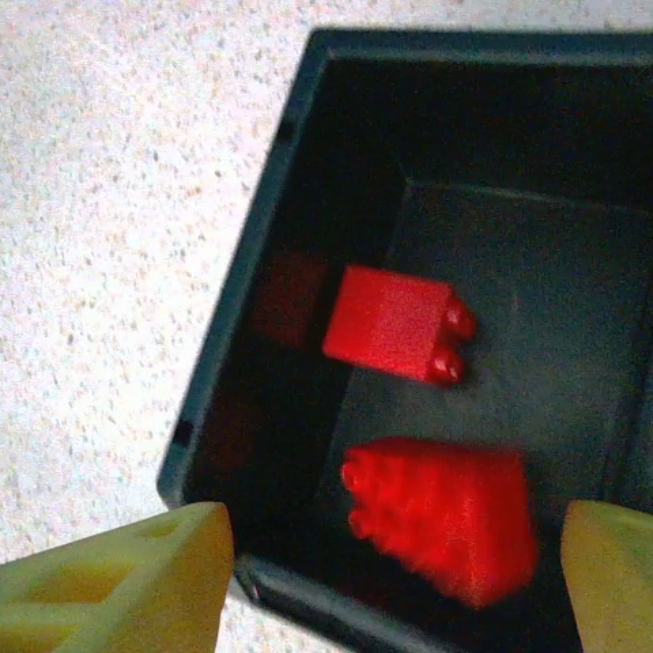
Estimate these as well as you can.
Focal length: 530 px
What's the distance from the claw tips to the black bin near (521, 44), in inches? I estimate 4.7 inches.
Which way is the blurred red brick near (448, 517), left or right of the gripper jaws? Right, I think.
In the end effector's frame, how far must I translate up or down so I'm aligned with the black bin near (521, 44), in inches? The up/down move of the end effector in its own frame that lines it up with the black bin near (521, 44) is 3.1 inches up.
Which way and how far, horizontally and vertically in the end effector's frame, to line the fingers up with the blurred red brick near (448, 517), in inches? You'd move 0.6 inches to the right and 1.3 inches down.
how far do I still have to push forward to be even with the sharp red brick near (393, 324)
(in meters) 0.092 meters in the pointing direction.
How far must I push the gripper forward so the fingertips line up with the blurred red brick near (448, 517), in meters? 0.035 meters from the fingertips.
